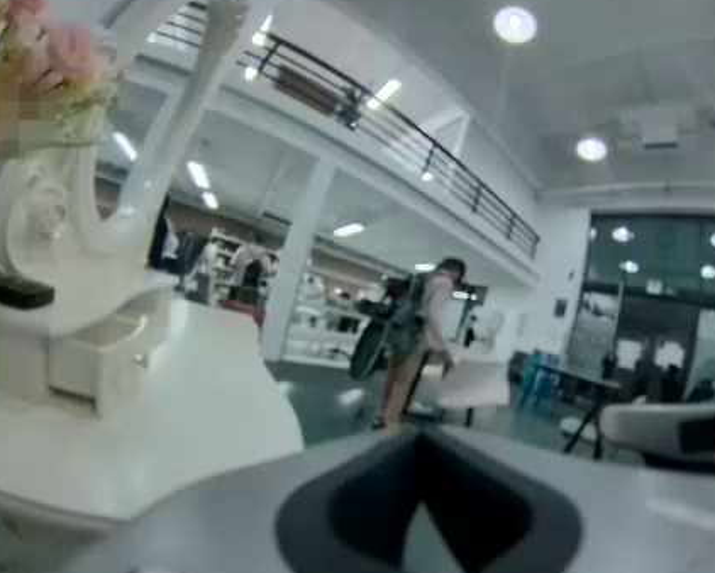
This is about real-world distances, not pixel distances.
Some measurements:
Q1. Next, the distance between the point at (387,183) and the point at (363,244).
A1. ~180 cm

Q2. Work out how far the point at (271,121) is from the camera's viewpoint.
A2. ~252 cm

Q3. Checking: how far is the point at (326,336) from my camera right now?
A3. ~390 cm

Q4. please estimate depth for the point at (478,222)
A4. ~398 cm

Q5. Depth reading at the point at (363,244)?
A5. ~492 cm

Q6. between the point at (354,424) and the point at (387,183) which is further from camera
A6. the point at (387,183)

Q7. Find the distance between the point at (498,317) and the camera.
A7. ~545 cm

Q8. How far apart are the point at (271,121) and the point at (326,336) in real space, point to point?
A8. ~289 cm

